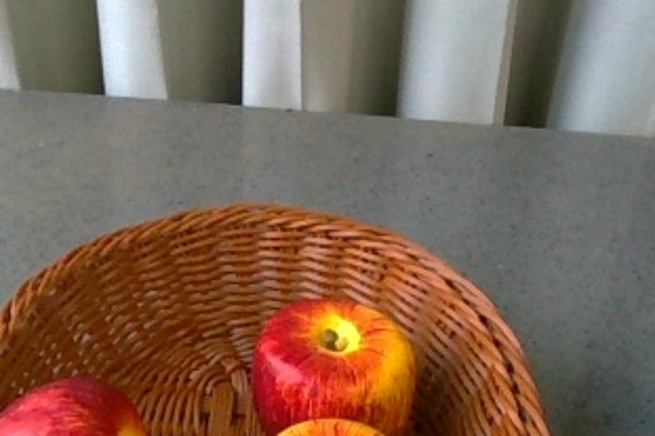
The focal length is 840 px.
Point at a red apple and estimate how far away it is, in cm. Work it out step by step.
Position in the image: (331, 357)
Endpoints: (251, 366), (415, 369)
Size in pixels = √((415 - 251)² + (369 - 366)²) = 164 px
Physical size ≈ 6.7 cm
Distance = focal length × physical size / size in pixels = 840 × 6.7 / 164 = 34.3 cm
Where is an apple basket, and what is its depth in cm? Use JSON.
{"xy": [159, 306], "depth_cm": 43.6}
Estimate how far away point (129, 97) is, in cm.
72.1
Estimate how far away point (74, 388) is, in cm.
30.4
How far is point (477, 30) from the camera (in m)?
0.64
